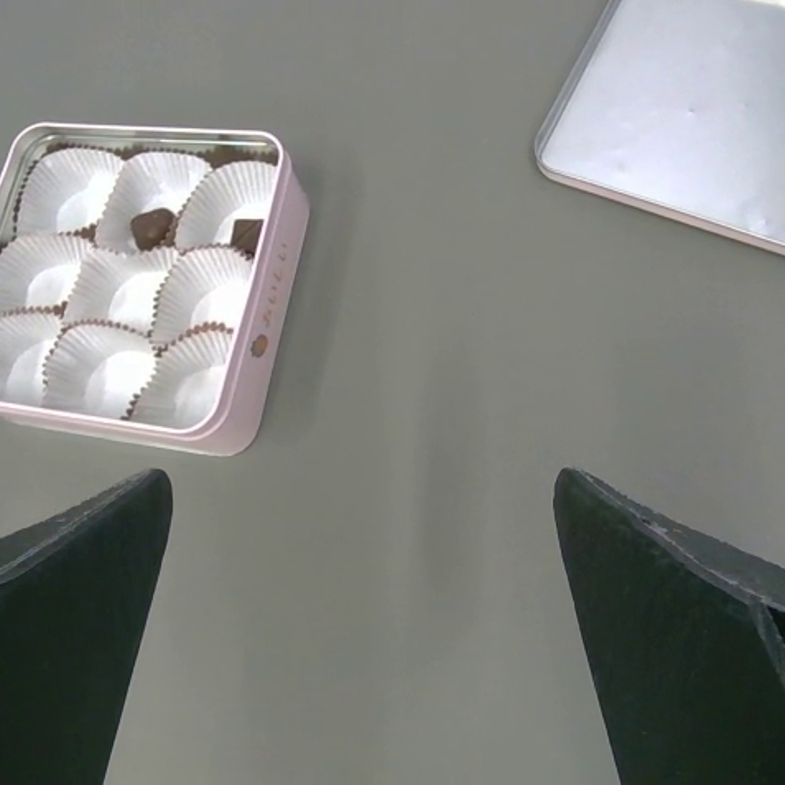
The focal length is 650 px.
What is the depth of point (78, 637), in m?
0.102
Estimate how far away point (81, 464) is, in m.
0.386
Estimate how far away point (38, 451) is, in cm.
39.3
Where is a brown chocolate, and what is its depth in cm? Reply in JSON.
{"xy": [152, 226], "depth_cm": 40.8}
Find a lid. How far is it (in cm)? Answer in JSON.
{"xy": [736, 117], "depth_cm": 37.7}
